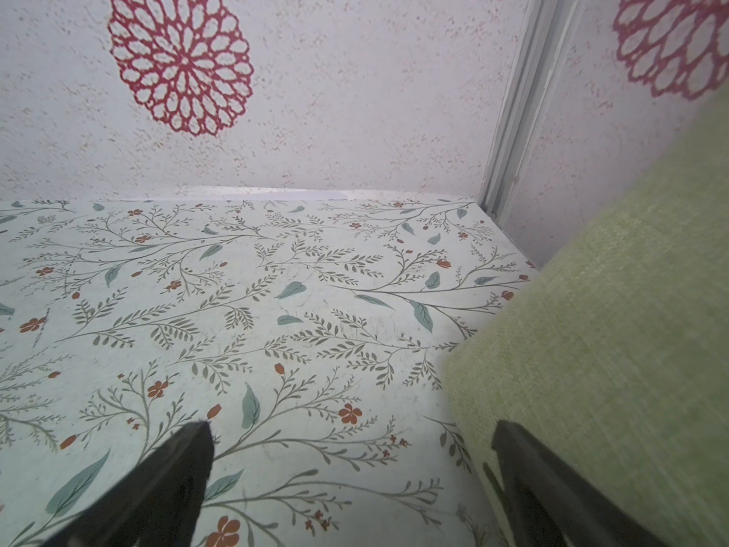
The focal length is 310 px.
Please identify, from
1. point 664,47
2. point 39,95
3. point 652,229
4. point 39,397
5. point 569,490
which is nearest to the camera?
point 569,490

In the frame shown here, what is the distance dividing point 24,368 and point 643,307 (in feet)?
1.235

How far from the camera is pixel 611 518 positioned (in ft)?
0.207

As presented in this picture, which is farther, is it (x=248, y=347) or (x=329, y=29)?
(x=329, y=29)

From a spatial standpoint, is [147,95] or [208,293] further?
[147,95]

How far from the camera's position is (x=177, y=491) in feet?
0.257

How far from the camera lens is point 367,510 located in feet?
0.567

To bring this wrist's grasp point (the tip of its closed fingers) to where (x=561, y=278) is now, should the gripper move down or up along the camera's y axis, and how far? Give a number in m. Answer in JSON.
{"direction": "up", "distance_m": 0.047}

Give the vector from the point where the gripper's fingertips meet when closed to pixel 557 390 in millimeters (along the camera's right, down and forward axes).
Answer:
(85, -3, 38)

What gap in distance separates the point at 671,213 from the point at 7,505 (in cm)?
34.3

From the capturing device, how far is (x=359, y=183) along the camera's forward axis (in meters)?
0.520

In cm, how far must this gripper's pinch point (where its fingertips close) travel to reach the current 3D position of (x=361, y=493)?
10.9

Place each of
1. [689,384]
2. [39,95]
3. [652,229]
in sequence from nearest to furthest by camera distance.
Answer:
[689,384]
[652,229]
[39,95]

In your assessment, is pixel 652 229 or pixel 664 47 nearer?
pixel 652 229

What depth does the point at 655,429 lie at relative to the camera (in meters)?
0.098

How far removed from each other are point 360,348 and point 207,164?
38.8 cm

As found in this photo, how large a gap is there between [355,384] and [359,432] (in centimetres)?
3.4

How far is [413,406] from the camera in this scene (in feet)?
0.735

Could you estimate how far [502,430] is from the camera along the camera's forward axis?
0.316 ft

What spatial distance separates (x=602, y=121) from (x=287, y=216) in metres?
0.387

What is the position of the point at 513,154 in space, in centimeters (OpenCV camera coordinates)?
(23.0, -17.3, 48.5)

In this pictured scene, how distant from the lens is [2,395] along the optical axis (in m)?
0.203

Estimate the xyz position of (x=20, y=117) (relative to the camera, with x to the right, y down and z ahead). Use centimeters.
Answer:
(-47.1, -19.8, 39.3)

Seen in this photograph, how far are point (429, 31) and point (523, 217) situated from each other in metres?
0.275

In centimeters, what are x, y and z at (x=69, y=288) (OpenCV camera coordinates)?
(-28.9, 1.4, 28.6)

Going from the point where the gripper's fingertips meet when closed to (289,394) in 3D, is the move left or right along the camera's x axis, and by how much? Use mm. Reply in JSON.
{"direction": "left", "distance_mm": 51}

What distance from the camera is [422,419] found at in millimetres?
217
